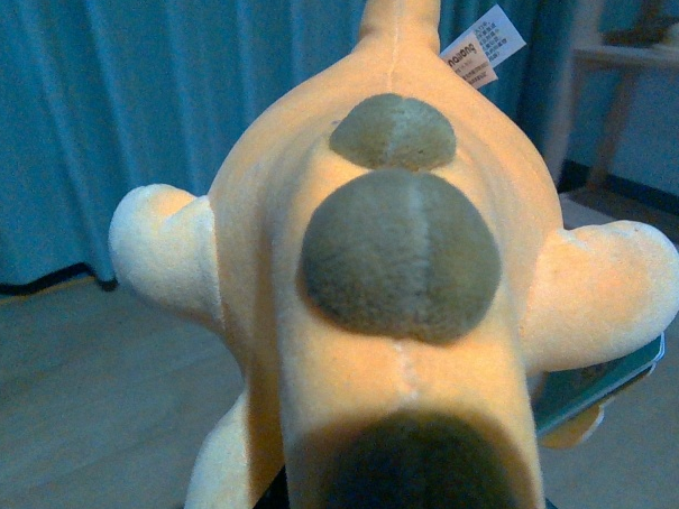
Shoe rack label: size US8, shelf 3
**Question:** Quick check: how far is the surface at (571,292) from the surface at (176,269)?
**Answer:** roughly 10.5 centimetres

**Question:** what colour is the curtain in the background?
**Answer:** The curtain is blue.

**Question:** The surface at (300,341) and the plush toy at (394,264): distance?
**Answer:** roughly 1.8 centimetres

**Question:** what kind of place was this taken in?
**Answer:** It looks like an indoor room with a curtain along the back and a plain greyish floor.

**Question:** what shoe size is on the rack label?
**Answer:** US8

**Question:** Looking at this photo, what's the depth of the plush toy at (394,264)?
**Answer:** roughly 5.5 centimetres

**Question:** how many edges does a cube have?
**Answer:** A cube has 12 edges.

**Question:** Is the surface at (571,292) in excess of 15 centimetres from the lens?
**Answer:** nope

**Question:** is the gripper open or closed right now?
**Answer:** I can't tell, because the gripper's jaws aren't clearly visible in this photo.

